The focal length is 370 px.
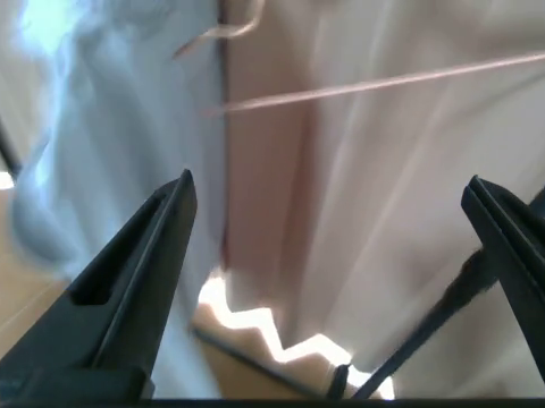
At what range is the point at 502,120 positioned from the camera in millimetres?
430

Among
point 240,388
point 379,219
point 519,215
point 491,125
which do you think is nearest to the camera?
point 519,215

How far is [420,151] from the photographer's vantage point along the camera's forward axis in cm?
51.1

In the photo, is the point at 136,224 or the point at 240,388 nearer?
the point at 136,224

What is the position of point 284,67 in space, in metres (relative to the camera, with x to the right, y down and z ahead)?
(0.017, -0.188, 0.506)

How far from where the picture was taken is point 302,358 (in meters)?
1.044

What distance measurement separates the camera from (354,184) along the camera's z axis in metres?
0.605

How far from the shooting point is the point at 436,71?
0.428m

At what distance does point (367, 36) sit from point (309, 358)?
88.6 cm

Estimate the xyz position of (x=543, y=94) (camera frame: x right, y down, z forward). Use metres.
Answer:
(0.307, -0.125, 0.390)

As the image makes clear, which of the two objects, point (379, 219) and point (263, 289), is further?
point (263, 289)

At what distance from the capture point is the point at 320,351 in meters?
1.059

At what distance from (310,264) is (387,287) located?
17.3cm

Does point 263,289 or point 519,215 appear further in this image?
point 263,289

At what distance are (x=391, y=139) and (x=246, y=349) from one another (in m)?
0.764

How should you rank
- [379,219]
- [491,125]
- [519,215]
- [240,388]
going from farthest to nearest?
1. [240,388]
2. [379,219]
3. [491,125]
4. [519,215]

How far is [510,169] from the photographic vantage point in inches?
18.34

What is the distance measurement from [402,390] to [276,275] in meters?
0.505

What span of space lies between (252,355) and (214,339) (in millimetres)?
116

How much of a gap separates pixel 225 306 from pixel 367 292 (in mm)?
475

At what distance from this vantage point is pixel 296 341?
107.6 cm

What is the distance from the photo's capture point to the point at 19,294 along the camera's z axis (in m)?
1.076

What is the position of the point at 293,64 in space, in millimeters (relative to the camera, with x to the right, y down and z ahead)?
(29, -189, 496)
